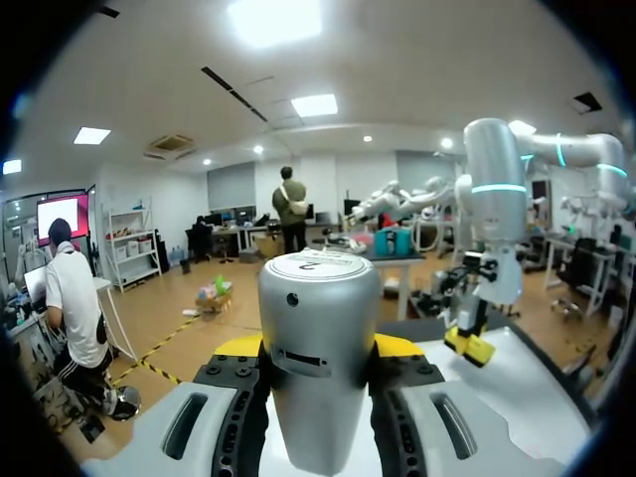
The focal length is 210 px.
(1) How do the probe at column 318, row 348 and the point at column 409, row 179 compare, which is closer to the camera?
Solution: The probe at column 318, row 348.
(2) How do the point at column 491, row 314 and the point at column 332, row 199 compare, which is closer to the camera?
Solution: The point at column 491, row 314.
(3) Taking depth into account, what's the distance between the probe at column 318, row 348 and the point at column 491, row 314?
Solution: About 69 centimetres.
